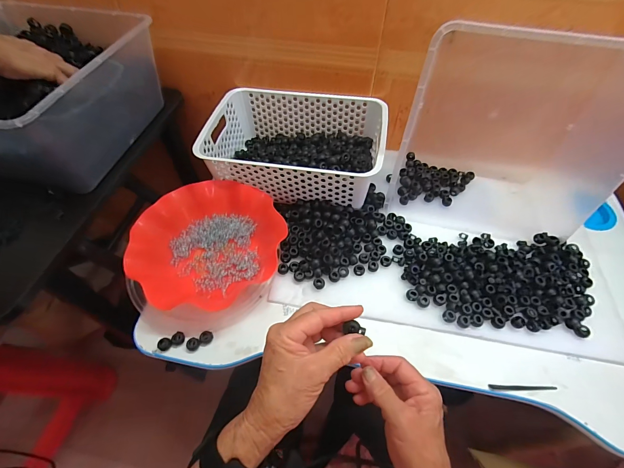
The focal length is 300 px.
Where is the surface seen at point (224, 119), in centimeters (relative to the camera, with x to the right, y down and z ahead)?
(-16.8, -22.0, 58.4)

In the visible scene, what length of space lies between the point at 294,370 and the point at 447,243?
0.368 m

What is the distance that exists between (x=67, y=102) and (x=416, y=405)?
547mm

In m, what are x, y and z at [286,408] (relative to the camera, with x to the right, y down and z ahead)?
(-0.021, 0.145, 0.253)

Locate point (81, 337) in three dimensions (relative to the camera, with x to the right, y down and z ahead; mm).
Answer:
(-743, 332, 981)

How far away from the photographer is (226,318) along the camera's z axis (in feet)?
1.482

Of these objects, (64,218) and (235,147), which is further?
(235,147)

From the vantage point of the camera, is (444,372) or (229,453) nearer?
(229,453)

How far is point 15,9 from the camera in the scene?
519 millimetres

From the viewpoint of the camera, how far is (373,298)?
0.470 metres

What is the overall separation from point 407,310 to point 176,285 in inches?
13.74

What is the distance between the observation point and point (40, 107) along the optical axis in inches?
13.82

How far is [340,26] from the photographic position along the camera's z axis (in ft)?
1.602

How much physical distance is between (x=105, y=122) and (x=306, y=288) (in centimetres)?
39.9

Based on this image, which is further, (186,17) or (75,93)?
(186,17)

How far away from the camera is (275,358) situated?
0.272 meters

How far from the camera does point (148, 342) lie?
1.410ft

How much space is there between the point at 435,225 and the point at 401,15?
0.338 metres

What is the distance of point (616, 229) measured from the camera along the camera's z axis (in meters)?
0.558

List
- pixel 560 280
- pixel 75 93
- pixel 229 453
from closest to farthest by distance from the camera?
pixel 229 453, pixel 75 93, pixel 560 280

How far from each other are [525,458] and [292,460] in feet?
3.320

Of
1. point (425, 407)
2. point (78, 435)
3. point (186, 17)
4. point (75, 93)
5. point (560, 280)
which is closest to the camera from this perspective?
point (425, 407)

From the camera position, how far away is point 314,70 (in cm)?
55.2
